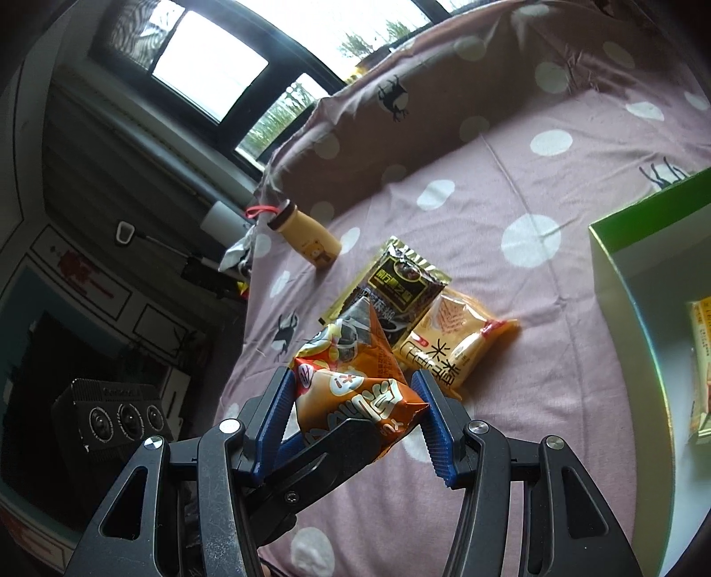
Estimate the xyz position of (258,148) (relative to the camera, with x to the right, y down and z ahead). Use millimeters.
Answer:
(-523, -859, 1281)

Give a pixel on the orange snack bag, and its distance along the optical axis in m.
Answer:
[356, 395], 0.100 m

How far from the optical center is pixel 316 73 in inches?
34.28

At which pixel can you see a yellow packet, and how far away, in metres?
(453,351), 0.199 metres

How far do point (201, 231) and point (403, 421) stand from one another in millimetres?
1592

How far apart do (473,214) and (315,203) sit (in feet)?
1.478

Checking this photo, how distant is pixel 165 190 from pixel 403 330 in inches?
58.47

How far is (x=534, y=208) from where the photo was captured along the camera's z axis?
238 mm

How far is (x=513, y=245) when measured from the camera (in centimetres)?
24.0

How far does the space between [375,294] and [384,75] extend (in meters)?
0.528

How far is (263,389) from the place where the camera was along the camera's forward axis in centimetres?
42.4

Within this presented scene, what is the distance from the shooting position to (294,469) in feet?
0.263

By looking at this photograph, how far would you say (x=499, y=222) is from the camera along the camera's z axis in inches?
10.56

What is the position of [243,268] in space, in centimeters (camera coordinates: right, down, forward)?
(-35.1, -11.4, 82.6)

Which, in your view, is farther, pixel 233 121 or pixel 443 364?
pixel 233 121

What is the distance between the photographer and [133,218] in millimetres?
1206

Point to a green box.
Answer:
(622, 231)

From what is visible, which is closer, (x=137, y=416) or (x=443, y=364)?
(x=137, y=416)

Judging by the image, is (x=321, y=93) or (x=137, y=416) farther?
(x=321, y=93)

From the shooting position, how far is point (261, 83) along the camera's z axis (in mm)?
914
